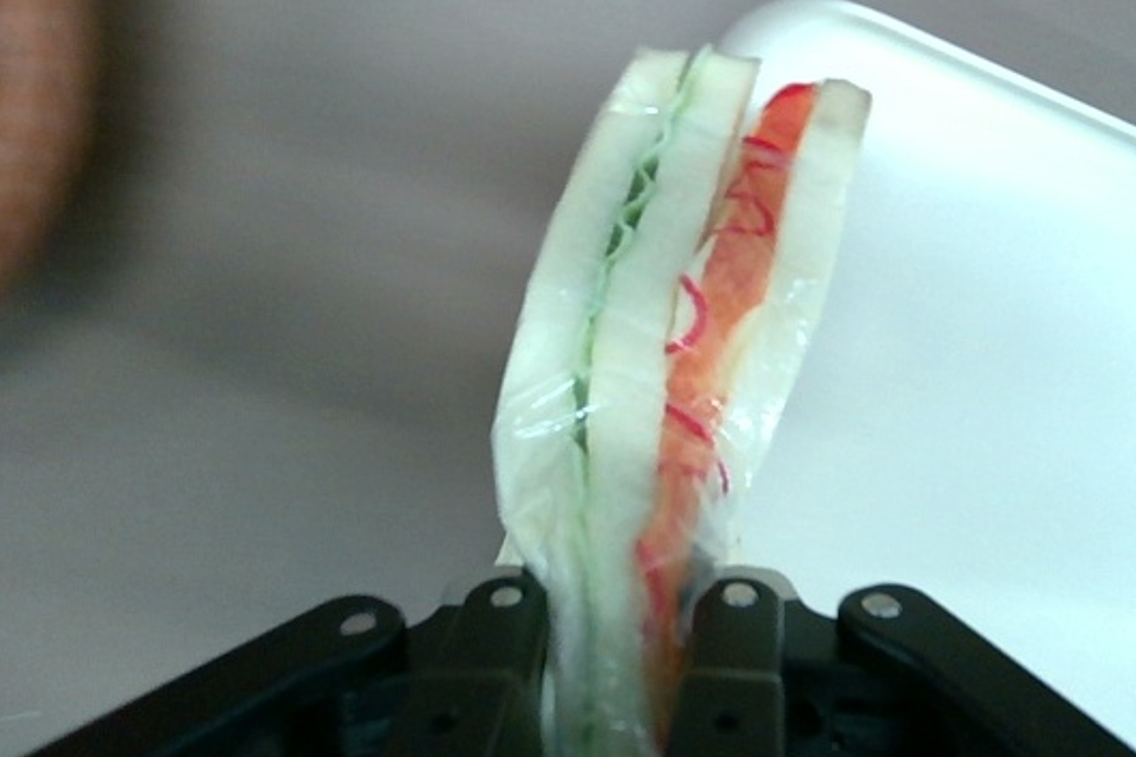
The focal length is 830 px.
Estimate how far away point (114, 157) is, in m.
0.28
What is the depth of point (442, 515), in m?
0.32
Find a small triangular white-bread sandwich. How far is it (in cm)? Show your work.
Pixel: (680, 273)
Edges: (553, 640), (755, 66)
Apparent size = √((755 − 553)² + (640 − 66)²) = 609 px
Real size ≈ 10.0 cm
Depth = focal length × real size / apparent size = 830 × 10.0 / 609 = 13.6 cm
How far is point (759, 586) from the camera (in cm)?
11.7
